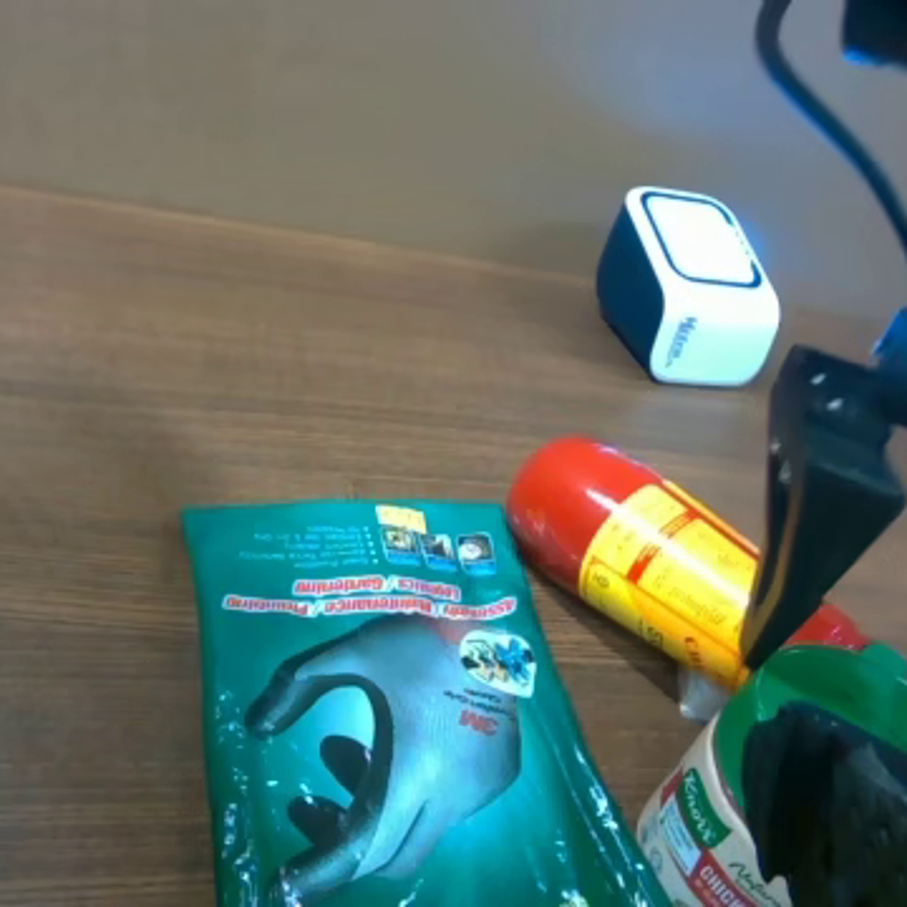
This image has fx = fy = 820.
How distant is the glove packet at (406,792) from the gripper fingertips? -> 0.16 metres.
